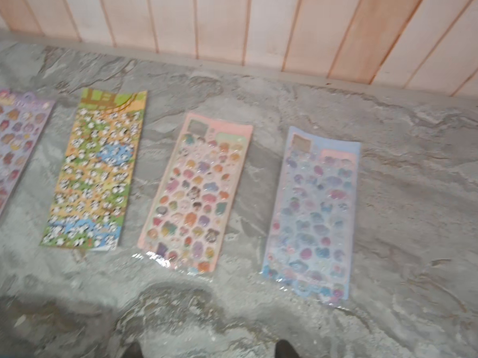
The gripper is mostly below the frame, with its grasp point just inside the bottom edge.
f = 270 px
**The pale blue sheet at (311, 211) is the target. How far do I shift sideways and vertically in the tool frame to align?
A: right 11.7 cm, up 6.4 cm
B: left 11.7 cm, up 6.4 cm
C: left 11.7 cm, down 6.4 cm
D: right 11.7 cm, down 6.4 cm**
D

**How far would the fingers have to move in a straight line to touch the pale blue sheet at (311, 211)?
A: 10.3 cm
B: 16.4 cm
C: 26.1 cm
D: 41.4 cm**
C

